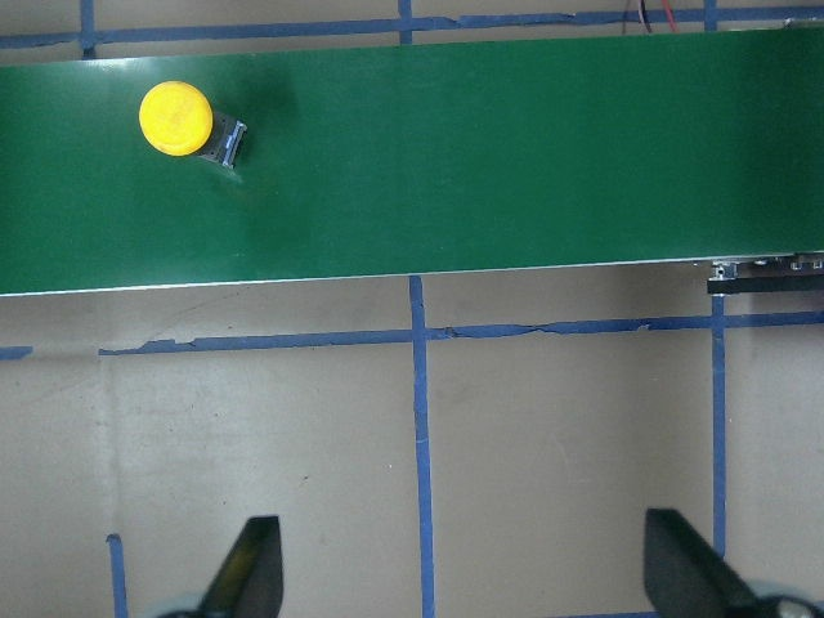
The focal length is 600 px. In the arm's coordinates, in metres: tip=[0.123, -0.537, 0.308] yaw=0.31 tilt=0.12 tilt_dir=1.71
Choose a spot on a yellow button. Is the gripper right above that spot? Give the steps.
Yellow button: pixel (175, 112)
Going straight down, the gripper lands at: (423, 386)
Offset right in the picture ≈ -0.147 m
Offset up in the picture ≈ 0.180 m
Picture right, in the arm's axes = (cos(yaw), sin(yaw)) = (cos(0.31), sin(0.31)) = (0.952, 0.305)
Picture up, in the arm's axes = (-sin(yaw), cos(yaw)) = (-0.305, 0.952)
Move = offset right · picture right + offset up · picture up = -0.147 · (0.952, 0.305) + 0.180 · (-0.305, 0.952) = (-0.195, 0.127) m
Target = tip + move = (0.123, -0.537) + (-0.195, 0.127) = (-0.072, -0.410) m
Length of the move = √((-0.195)² + 0.127²) = 0.233 m
Lined up (within 0.02 m)? 0.233 ≥ 0.02, so no
